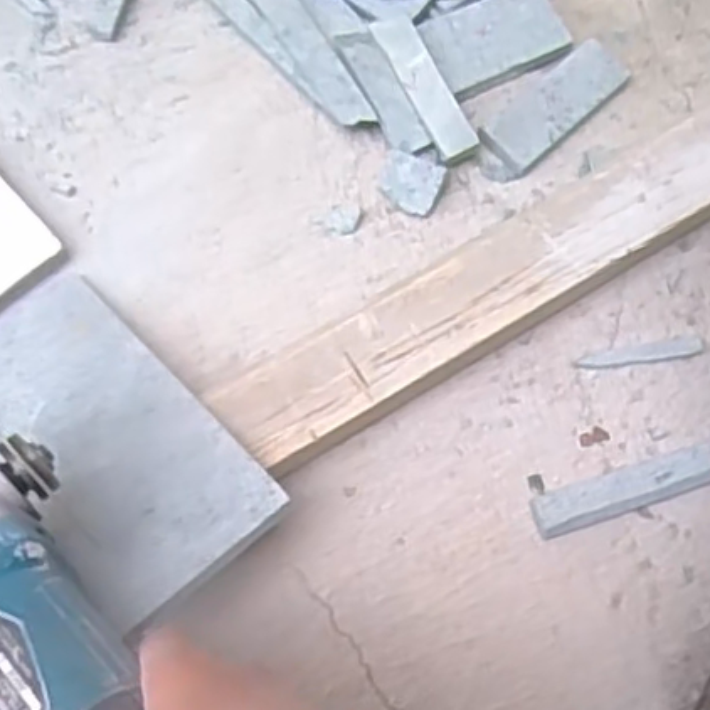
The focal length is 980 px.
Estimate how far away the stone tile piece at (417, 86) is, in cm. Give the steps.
Endpoints: (388, 18), (464, 155)
Real span ~ 9.4 cm
Span in the image = sqrt((464 - 388)**2 + (155 - 18)**2) = 157 px
Depth = focal length * real span / span in the image = 980 * 9.4 / 157 = 58.7 cm
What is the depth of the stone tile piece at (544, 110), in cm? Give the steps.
Endpoints: (481, 171), (610, 54)
Real span ~ 10.6 cm
Span in the image = sqrt((610 - 481)**2 + (171 - 54)**2) = 174 px
Depth = focal length * real span / span in the image = 980 * 10.6 / 174 = 59.7 cm
